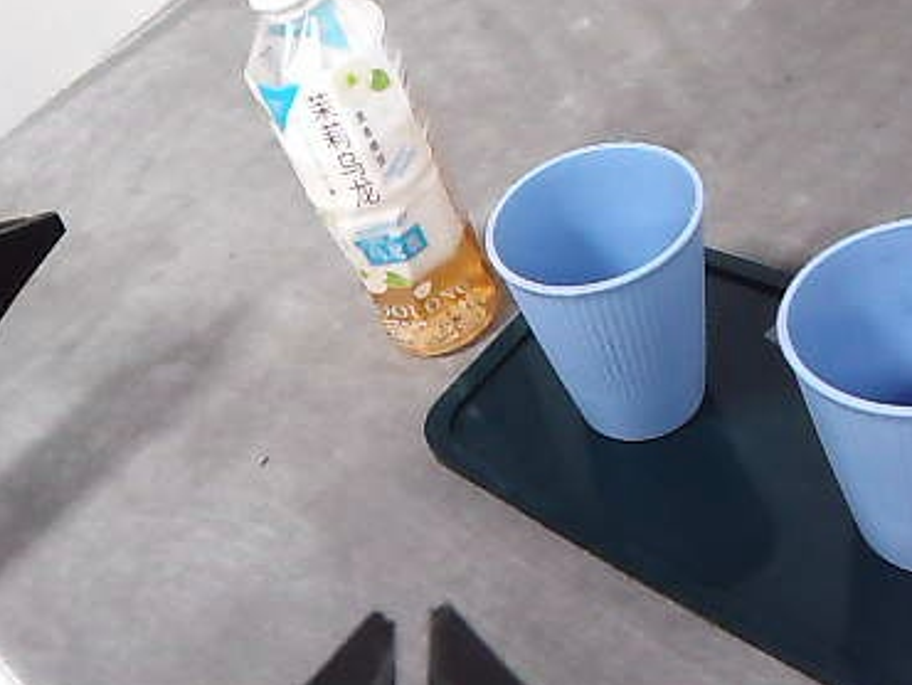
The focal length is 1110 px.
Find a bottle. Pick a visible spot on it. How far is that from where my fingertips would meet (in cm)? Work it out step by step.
Where the fingertips would meet: at (415, 647), depth: about 12.3 cm
Bottle: at (324, 75), depth: about 43.1 cm
Forward = object depth - fingertip depth = 43.1 - 12.3 = 30.8 cm
Right of the fingertips: about -3.3 cm
Down from the fingertips: about -14.8 cm
Total distance = sqrt(forward^2 + right^2 + down^2) = sqrt(30.8^2 + (-3.3)^2 + (-14.8)^2) = 34.3 cm
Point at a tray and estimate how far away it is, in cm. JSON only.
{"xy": [723, 513], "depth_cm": 43.6}
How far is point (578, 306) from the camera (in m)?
0.405
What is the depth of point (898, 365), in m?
0.398
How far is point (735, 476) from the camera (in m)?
0.446
